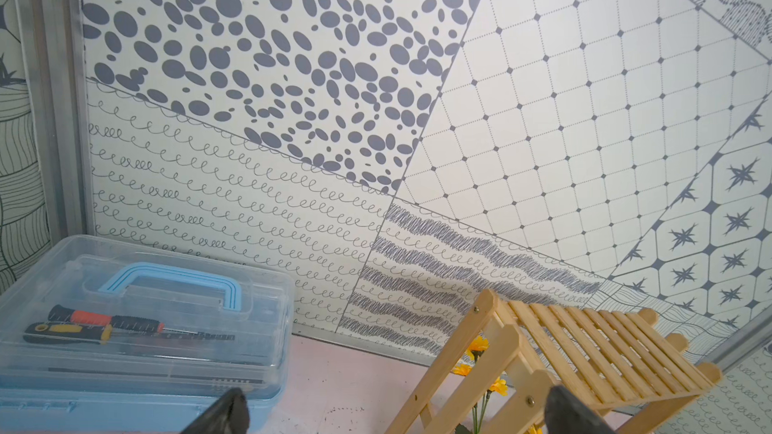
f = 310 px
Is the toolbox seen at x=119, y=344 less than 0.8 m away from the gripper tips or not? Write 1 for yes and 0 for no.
1
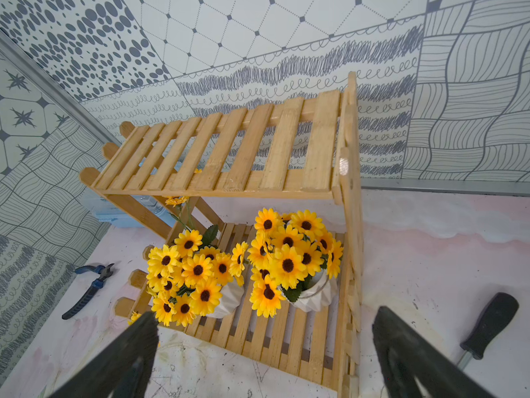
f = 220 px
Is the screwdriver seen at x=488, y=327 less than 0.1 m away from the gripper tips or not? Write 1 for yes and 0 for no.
0
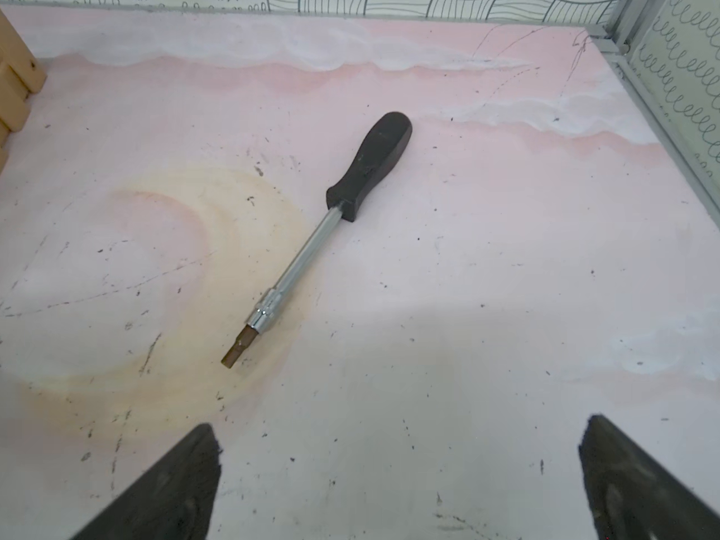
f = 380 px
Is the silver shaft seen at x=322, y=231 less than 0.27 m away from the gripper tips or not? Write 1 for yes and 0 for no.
1
